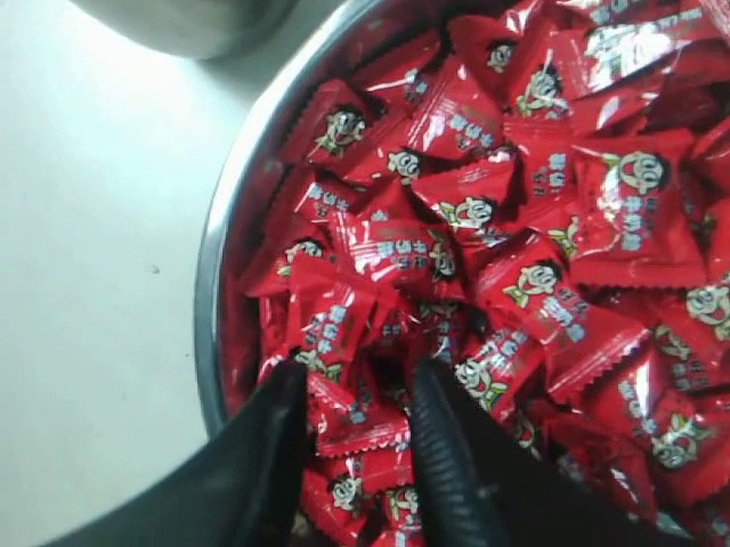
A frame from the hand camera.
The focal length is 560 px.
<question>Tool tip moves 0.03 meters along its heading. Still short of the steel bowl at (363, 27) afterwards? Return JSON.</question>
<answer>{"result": true}</answer>
